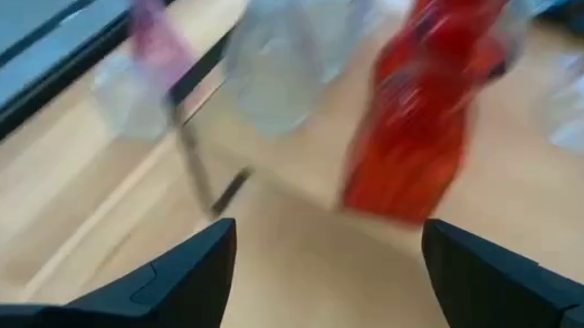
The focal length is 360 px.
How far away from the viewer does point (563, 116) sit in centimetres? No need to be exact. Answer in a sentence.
Point (563, 116) sits 27 cm from the camera.
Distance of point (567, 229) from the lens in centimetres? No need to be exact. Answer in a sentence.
From where the picture was taken, point (567, 229) is about 22 cm away.
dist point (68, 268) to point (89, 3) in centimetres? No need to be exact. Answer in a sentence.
The straight-line distance between point (68, 268) and point (89, 3) is 176 cm.
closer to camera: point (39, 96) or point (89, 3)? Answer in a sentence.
When point (39, 96) and point (89, 3) are compared by distance to the camera, the closer is point (39, 96).
